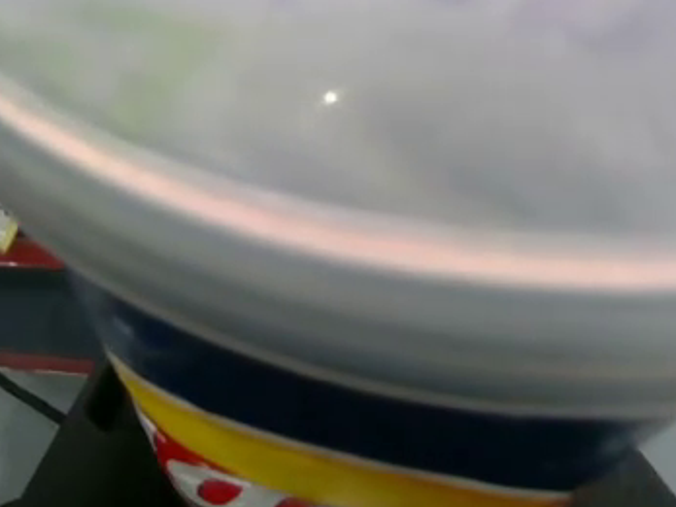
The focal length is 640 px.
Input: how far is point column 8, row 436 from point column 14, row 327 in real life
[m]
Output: 0.203
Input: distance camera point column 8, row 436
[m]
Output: 1.109
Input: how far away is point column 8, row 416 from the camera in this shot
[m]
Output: 1.119
